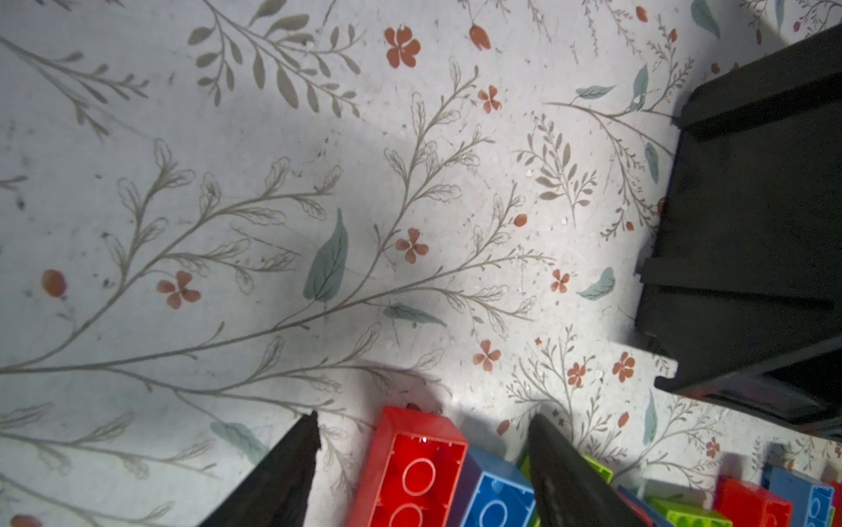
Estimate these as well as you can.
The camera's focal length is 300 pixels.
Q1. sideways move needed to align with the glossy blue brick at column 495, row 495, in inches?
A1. For the glossy blue brick at column 495, row 495: 1.3 in right.

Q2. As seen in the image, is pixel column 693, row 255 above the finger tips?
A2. Yes.

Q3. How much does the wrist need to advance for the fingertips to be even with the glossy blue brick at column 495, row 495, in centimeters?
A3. 0.8 cm ahead.

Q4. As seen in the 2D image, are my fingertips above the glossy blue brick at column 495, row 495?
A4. Yes.

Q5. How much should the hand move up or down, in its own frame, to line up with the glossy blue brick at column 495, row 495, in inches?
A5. For the arm to point straight at the glossy blue brick at column 495, row 495, its up/down shift in the gripper's frame is 2.0 in down.

